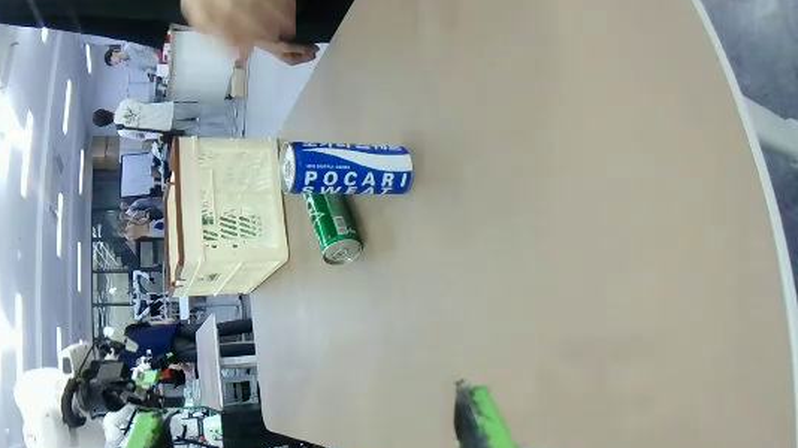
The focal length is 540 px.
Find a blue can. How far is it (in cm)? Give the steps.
Position in the image: (347, 170)
Endpoints: (282, 167), (412, 170)
Size in the image = sqrt((412 - 282)**2 + (170 - 167)**2) = 130 px
True size ~ 13.5 cm
Distance = focal length * true size / size in the image = 540 * 13.5 / 130 = 56.1 cm
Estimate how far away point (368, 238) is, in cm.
67.5
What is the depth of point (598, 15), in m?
0.317
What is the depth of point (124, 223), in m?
5.175
